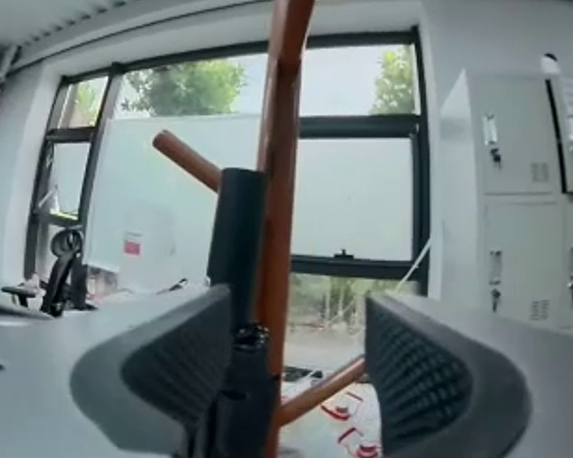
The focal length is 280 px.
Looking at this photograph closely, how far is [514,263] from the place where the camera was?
2.533ft

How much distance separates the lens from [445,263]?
1185mm

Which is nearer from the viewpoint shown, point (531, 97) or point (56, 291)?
point (531, 97)

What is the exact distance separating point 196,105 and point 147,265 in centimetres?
127.6

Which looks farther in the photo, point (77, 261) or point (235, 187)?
point (77, 261)

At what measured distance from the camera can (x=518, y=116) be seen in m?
0.73

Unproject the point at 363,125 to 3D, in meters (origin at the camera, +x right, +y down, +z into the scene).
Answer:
(0.467, -0.603, 1.557)

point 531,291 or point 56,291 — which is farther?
point 56,291

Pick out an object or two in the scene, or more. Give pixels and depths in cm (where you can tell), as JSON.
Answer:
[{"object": "umbrella", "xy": [226, 417]}, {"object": "pole", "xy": [279, 159], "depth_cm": 20.1}]

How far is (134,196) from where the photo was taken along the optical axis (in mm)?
2095

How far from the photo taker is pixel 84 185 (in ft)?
7.24

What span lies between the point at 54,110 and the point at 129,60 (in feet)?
3.98

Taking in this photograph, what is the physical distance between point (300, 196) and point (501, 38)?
155.2 cm

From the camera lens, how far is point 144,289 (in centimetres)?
137.7

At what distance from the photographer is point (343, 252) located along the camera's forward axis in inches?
65.58

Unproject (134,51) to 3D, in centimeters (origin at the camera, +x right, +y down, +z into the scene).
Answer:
(-137.3, -147.5, 195.9)

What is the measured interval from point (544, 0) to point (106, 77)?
3769 mm

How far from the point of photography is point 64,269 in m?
1.42
